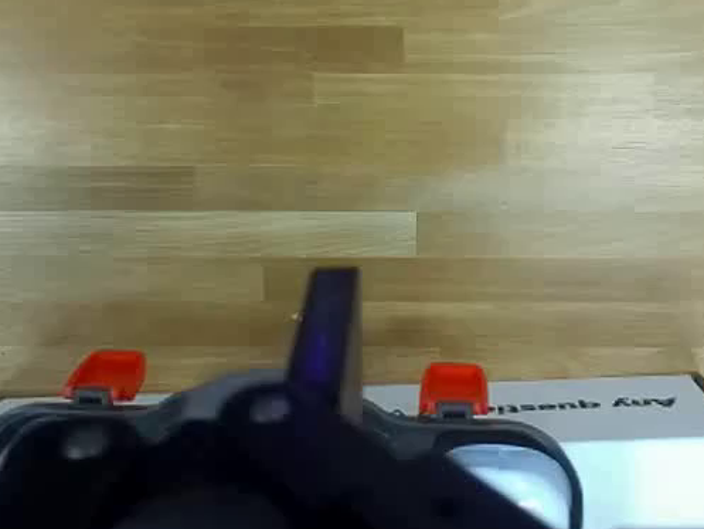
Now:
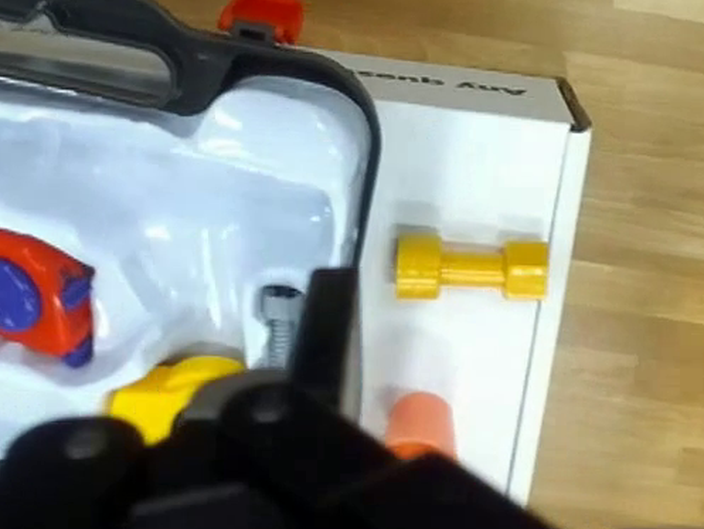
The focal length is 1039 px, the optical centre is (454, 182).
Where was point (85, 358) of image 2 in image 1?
out of view
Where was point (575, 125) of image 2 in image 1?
out of view
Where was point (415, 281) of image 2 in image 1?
out of view
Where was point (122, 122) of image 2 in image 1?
hidden
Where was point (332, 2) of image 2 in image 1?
[475, 339]
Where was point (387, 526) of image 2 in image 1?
on the gripper
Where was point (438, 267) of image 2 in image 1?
out of view
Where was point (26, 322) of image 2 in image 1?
out of view
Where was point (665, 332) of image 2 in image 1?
out of view
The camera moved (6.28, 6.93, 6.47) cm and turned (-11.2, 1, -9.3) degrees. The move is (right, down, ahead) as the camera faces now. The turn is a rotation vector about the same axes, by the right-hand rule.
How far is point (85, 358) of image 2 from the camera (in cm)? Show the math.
Same point in image 1: out of view, so can't triangulate
Depth by eye ≈ 45.6 cm
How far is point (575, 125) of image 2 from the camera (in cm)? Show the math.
Same point in image 1: out of view, so can't triangulate
Depth by eye ≈ 46.6 cm
